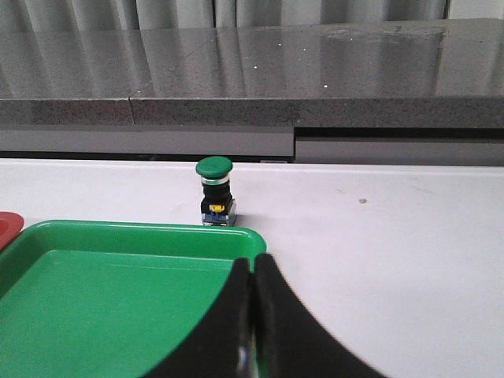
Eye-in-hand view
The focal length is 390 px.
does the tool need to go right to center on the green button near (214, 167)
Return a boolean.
False
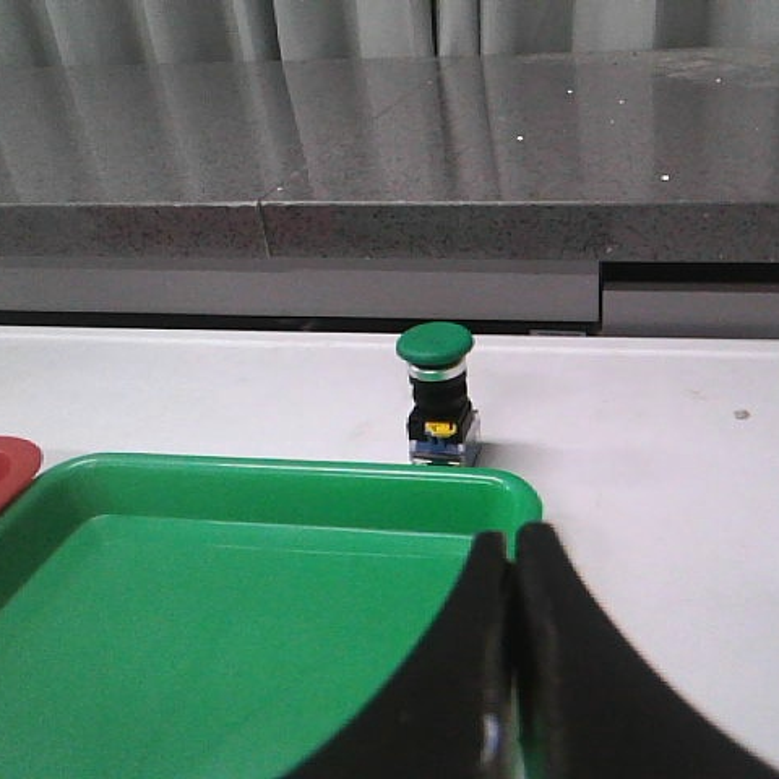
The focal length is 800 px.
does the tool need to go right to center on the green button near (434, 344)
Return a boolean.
False
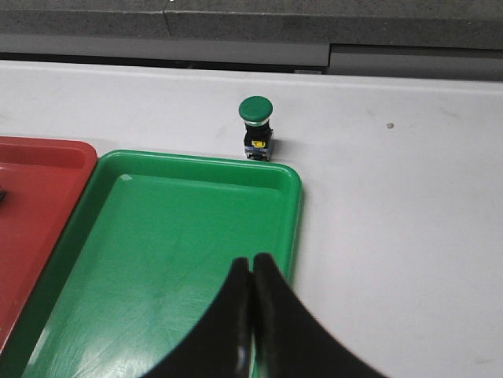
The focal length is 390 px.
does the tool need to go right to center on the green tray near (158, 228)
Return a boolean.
False
